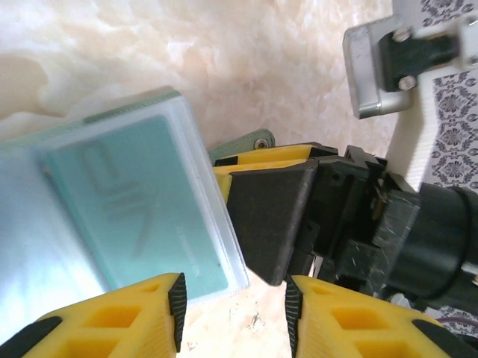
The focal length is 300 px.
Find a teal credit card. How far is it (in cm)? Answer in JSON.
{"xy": [120, 180], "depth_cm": 10.9}
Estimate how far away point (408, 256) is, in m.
0.13
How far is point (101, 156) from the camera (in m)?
0.10
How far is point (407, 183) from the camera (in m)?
0.12
